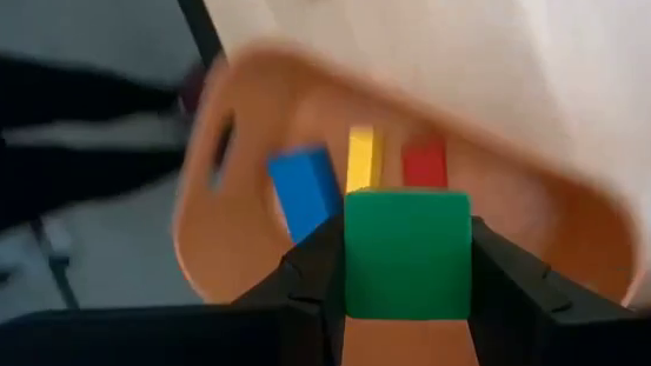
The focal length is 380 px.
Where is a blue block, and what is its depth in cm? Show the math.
Pixel: (303, 174)
Endpoints: (280, 202), (337, 182)
Size in the image = √((337 − 280)² + (202 − 182)²) = 60 px
Physical size ≈ 3.8 cm
Depth = focal length × physical size ÷ size in the image = 380 × 3.8 ÷ 60 = 24.1 cm
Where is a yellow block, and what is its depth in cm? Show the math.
Pixel: (365, 144)
Endpoints: (349, 158), (380, 161)
Size in the image = √((380 − 349)² + (161 − 158)²) = 31 px
Physical size ≈ 2.0 cm
Depth = focal length × physical size ÷ size in the image = 380 × 2.0 ÷ 31 = 24.5 cm
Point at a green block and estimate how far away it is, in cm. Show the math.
Pixel: (407, 238)
Endpoints: (408, 191), (408, 319)
Size in the image = 319 − 191 = 128 px
Physical size ≈ 2.9 cm
Depth = focal length × physical size ÷ size in the image = 380 × 2.9 ÷ 128 = 8.6 cm
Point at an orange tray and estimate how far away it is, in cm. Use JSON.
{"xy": [290, 102], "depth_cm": 24.4}
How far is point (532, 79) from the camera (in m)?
0.218
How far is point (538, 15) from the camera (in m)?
0.211
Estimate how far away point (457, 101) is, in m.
0.232
